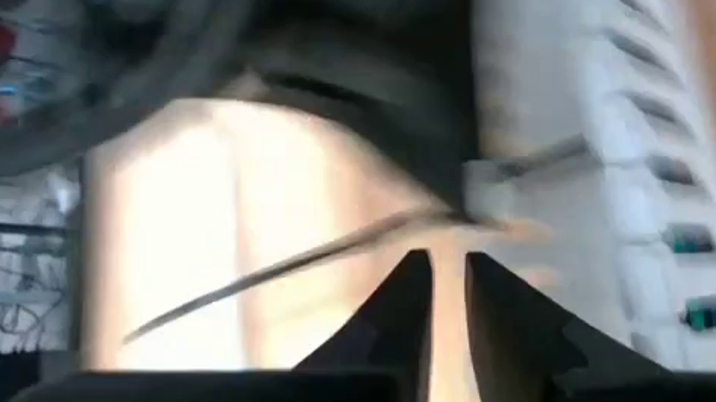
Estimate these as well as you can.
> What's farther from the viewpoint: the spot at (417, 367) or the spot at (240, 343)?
the spot at (240, 343)
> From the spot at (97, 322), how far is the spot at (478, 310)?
17.3 in
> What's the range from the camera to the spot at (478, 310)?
3.5 in
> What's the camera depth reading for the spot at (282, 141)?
10.9 in
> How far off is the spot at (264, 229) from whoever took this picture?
10.9 in
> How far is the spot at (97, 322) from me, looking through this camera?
17.6 in
